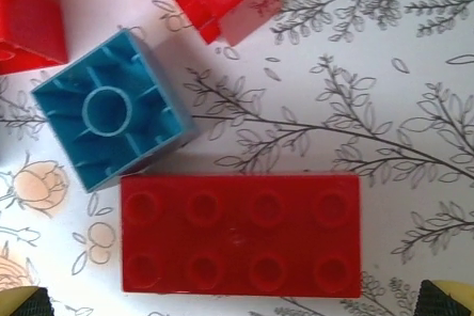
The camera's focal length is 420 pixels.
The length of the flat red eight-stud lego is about 6.2 cm.
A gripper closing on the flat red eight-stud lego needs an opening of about 3.1 cm.
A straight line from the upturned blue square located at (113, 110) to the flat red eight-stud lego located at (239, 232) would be 4.8 cm long.
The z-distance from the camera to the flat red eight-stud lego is 10.8 cm.
